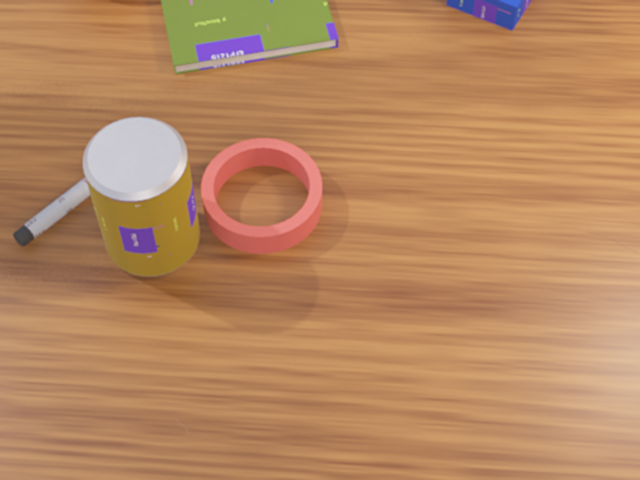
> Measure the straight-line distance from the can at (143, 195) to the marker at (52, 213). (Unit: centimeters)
13.9
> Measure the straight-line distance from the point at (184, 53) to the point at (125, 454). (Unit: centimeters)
36.4
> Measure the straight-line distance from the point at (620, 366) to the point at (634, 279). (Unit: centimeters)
7.7
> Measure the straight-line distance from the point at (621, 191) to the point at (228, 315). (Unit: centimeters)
33.2
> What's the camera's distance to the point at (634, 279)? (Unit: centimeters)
90.9
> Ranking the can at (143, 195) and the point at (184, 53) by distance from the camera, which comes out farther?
point at (184, 53)
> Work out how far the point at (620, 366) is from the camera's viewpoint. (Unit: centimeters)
86.8
